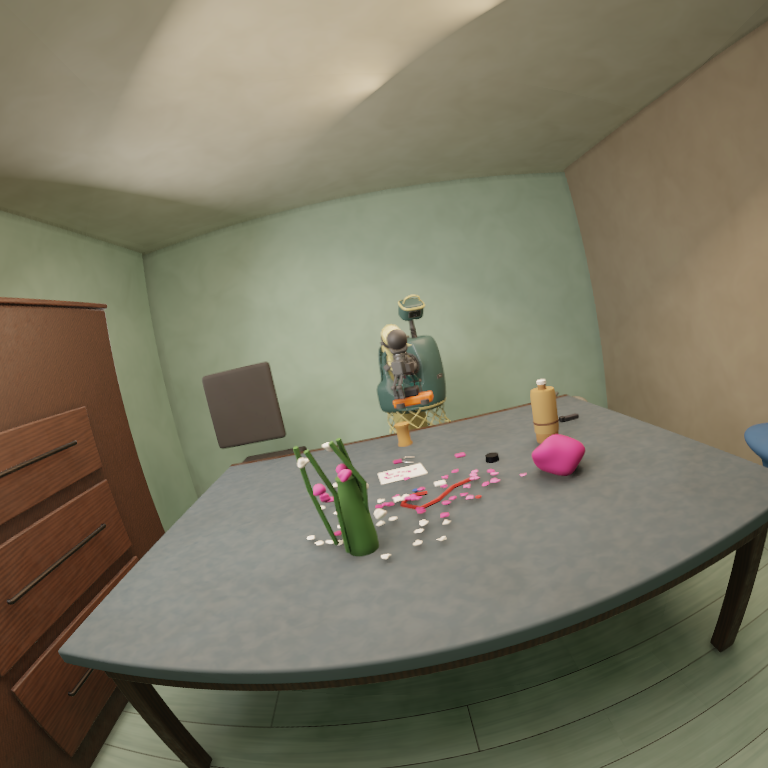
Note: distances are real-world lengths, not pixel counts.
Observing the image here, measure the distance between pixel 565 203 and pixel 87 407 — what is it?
4.45m

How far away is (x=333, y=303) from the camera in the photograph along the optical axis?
3675 mm

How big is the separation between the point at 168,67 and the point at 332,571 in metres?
2.05

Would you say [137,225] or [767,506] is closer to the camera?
[767,506]

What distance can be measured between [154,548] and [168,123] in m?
2.06

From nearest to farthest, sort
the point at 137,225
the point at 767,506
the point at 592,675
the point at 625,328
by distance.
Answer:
the point at 767,506 → the point at 592,675 → the point at 137,225 → the point at 625,328

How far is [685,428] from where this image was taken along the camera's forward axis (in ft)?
8.46

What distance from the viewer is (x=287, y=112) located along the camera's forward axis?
184.1 cm

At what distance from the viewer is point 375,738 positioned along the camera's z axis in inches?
39.48

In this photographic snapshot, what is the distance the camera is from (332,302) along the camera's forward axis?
367.3 centimetres

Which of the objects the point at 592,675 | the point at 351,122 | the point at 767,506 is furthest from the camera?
the point at 351,122

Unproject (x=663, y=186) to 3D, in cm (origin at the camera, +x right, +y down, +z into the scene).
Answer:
(209.0, -147.7, 219.0)

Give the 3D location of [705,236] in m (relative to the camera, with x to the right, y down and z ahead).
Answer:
(2.191, -1.005, 1.944)

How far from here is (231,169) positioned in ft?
7.75

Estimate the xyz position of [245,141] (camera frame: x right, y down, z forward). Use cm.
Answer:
(-86.0, -150.5, 204.0)

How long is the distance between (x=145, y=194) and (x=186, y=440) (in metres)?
2.51

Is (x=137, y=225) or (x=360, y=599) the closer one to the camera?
(x=360, y=599)

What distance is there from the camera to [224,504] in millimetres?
1683

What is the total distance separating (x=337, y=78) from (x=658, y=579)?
7.816ft

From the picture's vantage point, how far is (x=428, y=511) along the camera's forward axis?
4.222 feet

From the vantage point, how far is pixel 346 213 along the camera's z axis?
3565 mm

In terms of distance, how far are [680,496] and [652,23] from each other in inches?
87.40

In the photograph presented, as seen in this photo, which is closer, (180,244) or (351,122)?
(351,122)
